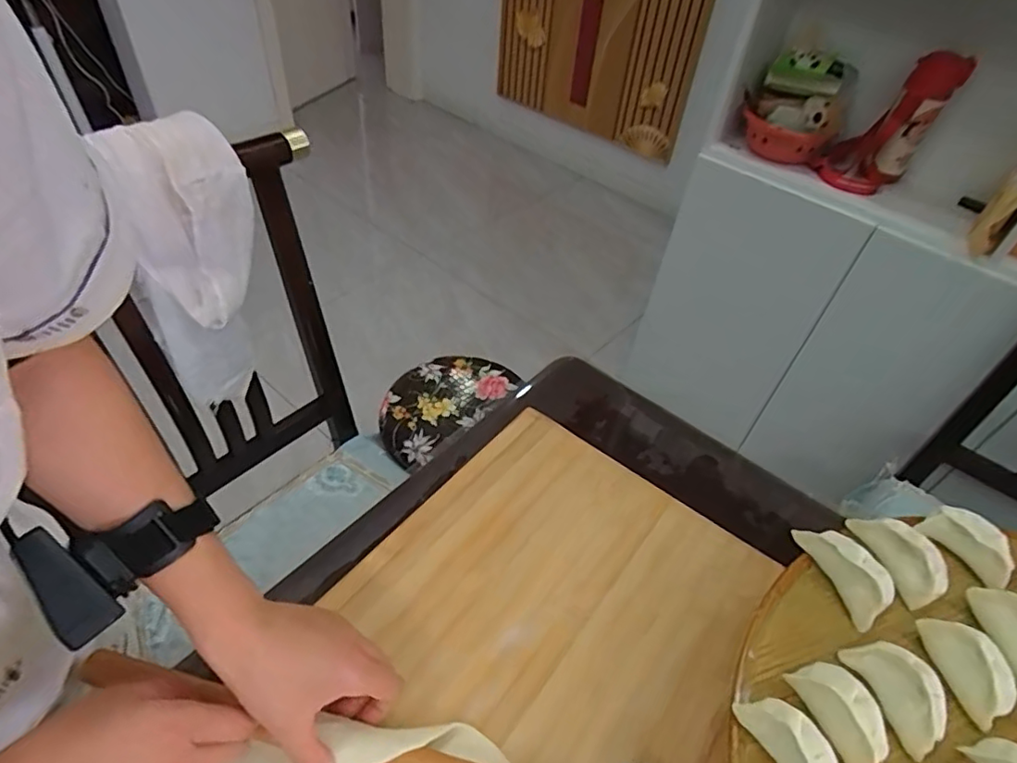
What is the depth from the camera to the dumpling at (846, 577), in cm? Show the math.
Opposite edges: (793, 530), (866, 632)
Actual size across the view ~ 9.6 cm
Apparent size = sqrt((866 - 793)**2 + (632 - 530)**2) = 125 px
Focal length ~ 570 px
Distance = focal length * actual size / apparent size = 570 * 9.6 / 125 = 43.8 cm
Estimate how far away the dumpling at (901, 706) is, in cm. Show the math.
Opposite edges: (841, 650), (922, 761)
Actual size across the view ~ 9.0 cm
Apparent size = sqrt((922 - 841)**2 + (761 - 650)**2) = 137 px
Distance = focal length * actual size / apparent size = 570 * 9.0 / 137 = 37.4 cm
